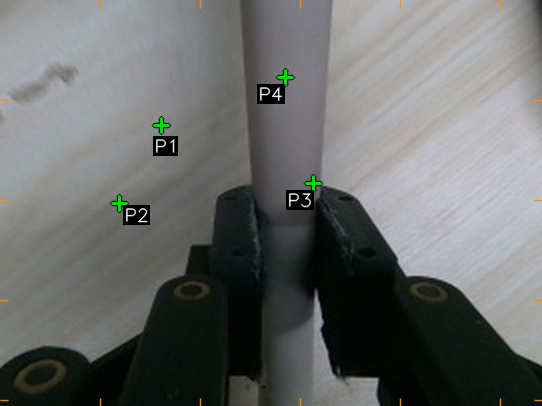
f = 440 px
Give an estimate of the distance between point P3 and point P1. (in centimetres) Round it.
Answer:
5
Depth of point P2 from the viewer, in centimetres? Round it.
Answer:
12
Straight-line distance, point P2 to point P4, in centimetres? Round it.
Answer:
7
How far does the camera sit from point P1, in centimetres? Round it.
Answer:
12
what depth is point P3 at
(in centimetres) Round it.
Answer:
9
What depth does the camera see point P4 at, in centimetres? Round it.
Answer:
7
